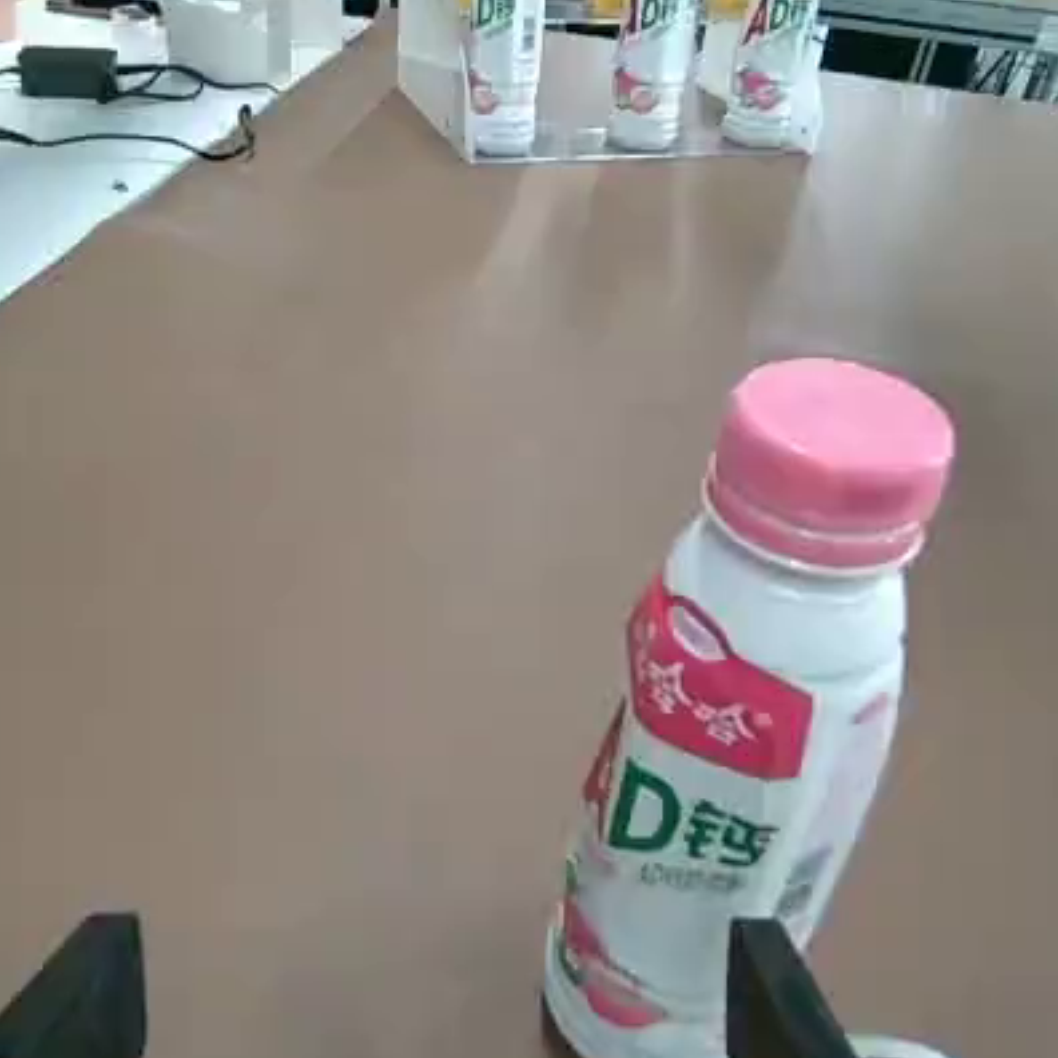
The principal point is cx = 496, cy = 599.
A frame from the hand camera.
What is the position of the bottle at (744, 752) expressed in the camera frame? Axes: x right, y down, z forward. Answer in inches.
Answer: (1.9, 1.2, 8.0)
